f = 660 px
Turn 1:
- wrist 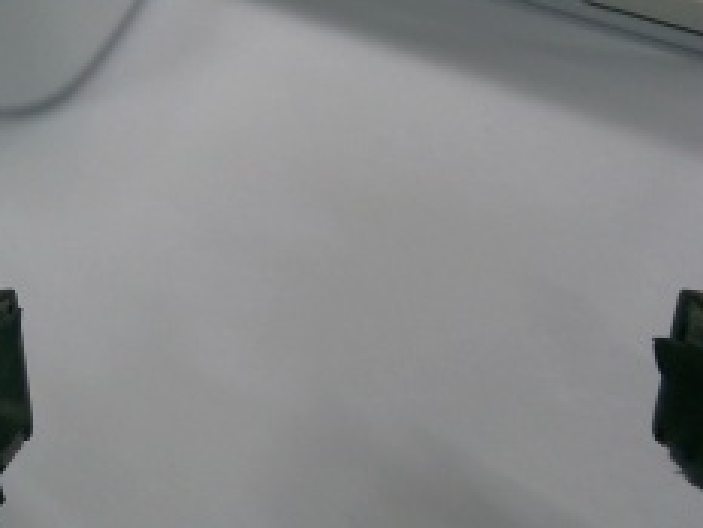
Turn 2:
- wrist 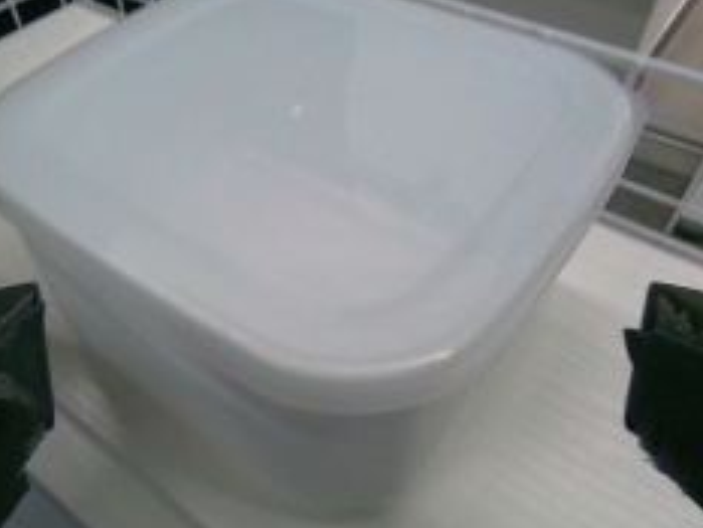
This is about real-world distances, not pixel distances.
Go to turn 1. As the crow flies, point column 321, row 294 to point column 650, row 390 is 7.6 centimeters.
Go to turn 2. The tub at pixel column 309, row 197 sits 12.9 centimeters from the camera.
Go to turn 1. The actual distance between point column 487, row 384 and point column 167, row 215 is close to 9.6 centimeters.
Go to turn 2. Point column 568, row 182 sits 13.2 centimeters from the camera.
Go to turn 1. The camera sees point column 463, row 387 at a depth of 14.8 centimeters.
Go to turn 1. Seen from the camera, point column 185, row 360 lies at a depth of 15.3 centimeters.
